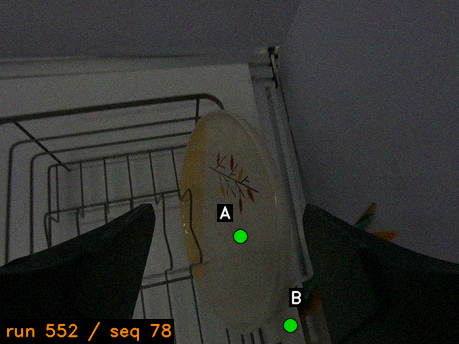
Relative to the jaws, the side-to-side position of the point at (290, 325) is 54 mm to the right.
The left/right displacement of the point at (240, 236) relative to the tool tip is 11 mm to the right.
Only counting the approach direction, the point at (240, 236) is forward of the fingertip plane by 34 mm.
